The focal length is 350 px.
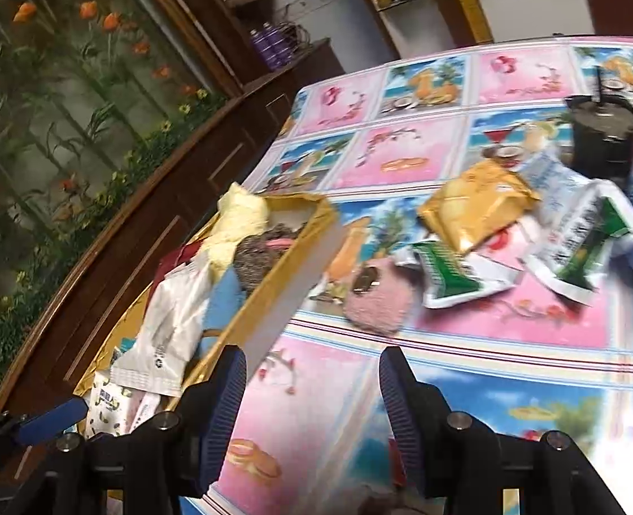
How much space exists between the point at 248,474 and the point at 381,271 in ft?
0.519

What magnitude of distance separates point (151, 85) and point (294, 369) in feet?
4.286

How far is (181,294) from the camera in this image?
0.263 m

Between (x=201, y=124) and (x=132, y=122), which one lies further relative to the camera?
(x=201, y=124)

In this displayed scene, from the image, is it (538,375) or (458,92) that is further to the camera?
(458,92)

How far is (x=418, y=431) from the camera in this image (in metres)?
0.077

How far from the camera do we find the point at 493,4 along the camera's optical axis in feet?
3.316

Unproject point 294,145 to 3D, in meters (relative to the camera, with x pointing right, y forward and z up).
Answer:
(-0.034, 0.521, 0.175)

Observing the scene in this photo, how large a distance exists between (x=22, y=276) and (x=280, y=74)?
125.1 centimetres

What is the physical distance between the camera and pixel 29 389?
0.705m

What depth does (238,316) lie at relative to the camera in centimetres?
22.6

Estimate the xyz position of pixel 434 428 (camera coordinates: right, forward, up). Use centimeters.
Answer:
(3.0, 7.7, -4.3)

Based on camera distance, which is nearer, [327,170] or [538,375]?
[538,375]

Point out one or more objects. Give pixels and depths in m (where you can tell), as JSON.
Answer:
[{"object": "green-and-white packet", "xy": [451, 276], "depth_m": 0.185}, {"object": "patterned tablecloth", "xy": [514, 350], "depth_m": 0.165}, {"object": "dark cup", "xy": [605, 138]}, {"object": "golden packet", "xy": [477, 211], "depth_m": 0.215}, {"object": "yellow box", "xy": [283, 271], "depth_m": 0.251}]

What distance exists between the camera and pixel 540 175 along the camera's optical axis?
204 mm

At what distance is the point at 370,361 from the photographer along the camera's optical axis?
210mm

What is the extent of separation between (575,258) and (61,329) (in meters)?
1.131

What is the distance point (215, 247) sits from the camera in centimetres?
30.6
